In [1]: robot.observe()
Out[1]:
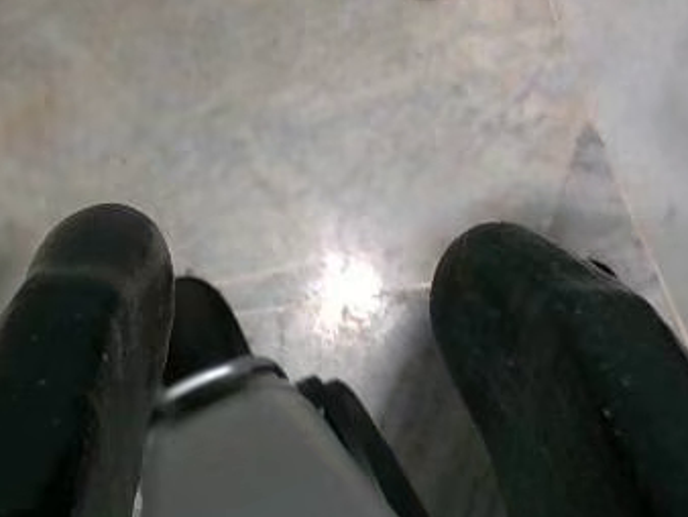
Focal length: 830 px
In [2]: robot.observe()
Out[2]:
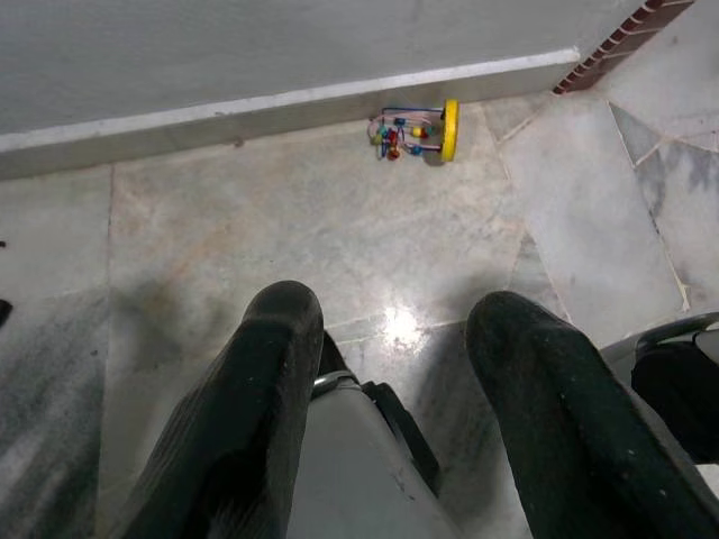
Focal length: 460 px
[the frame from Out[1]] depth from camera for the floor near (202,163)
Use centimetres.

63.9 cm

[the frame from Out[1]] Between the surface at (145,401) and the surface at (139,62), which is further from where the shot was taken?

the surface at (139,62)

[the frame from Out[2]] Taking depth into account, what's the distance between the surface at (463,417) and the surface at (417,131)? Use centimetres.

41.4 cm

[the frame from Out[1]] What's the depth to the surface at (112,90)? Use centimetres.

62.8 cm

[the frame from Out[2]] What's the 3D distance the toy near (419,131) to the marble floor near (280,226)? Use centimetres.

24.3 cm

